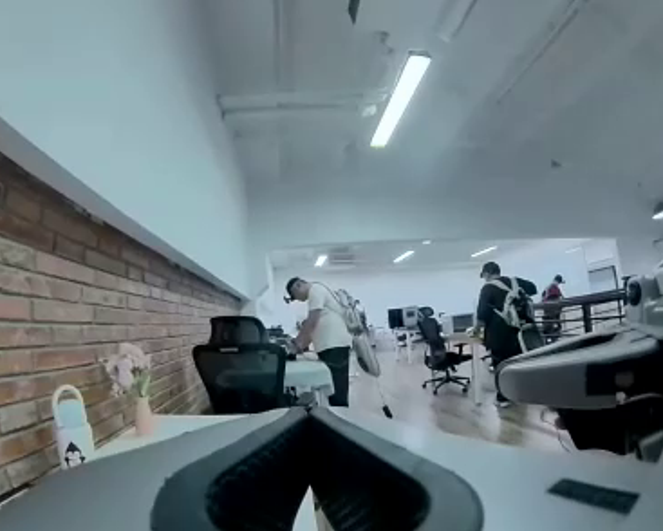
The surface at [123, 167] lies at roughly 0.6 metres from the camera.
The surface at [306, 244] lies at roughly 3.6 metres from the camera.
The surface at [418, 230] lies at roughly 3.7 metres from the camera.
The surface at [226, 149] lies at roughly 2.2 metres from the camera.
